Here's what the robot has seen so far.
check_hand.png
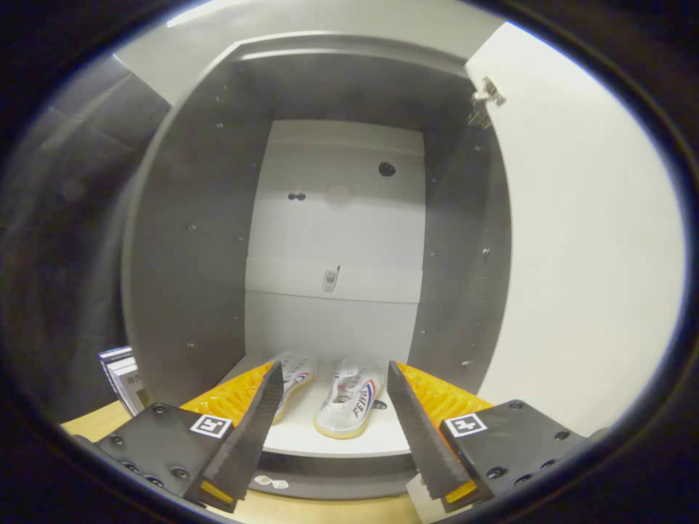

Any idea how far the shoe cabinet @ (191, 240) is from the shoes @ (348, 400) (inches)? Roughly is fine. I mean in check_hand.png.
12 inches
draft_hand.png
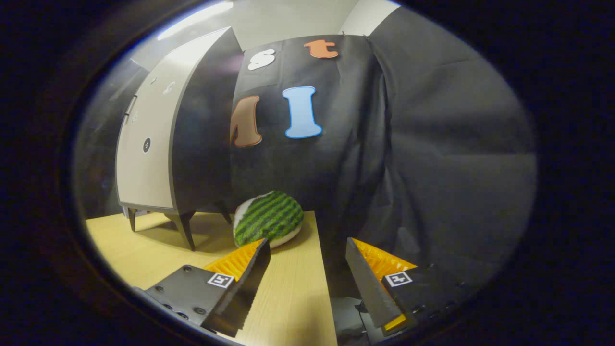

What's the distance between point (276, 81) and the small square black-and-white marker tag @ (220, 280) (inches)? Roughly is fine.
35 inches
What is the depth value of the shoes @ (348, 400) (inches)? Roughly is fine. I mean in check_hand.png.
10 inches
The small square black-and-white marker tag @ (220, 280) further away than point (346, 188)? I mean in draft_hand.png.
nope
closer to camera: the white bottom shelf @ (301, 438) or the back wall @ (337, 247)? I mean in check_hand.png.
the white bottom shelf
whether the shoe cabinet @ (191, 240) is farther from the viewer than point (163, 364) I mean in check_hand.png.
yep
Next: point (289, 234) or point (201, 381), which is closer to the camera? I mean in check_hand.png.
point (201, 381)
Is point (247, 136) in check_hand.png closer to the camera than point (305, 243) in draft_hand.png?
yep
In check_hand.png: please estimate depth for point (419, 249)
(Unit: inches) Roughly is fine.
18 inches
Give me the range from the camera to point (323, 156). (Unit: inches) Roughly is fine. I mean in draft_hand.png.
27 inches
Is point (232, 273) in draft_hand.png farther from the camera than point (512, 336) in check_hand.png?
nope
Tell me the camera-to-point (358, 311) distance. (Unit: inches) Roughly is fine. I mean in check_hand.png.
17 inches
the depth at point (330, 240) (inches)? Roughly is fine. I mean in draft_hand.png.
31 inches
